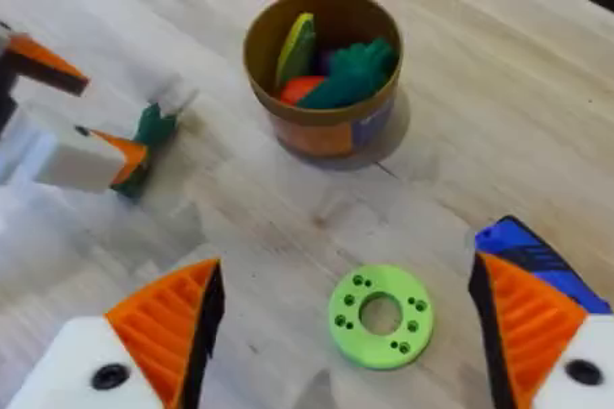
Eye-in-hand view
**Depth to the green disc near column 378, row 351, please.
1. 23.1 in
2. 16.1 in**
2

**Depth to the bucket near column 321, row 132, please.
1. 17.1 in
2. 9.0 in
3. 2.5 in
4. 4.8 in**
1

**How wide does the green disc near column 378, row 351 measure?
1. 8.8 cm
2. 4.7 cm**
1

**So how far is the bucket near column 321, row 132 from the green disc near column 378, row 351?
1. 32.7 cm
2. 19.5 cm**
2

